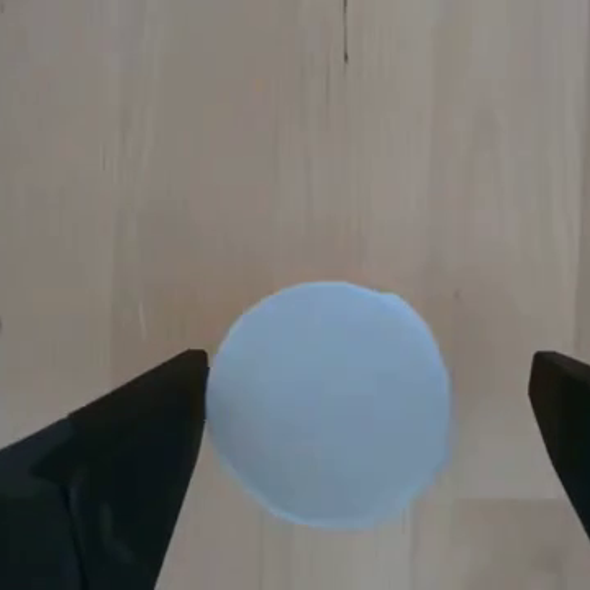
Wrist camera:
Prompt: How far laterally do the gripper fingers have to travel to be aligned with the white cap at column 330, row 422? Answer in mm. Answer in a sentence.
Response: Centering the tool tip on the white cap at column 330, row 422 calls for a sideways translation of 9 mm left.

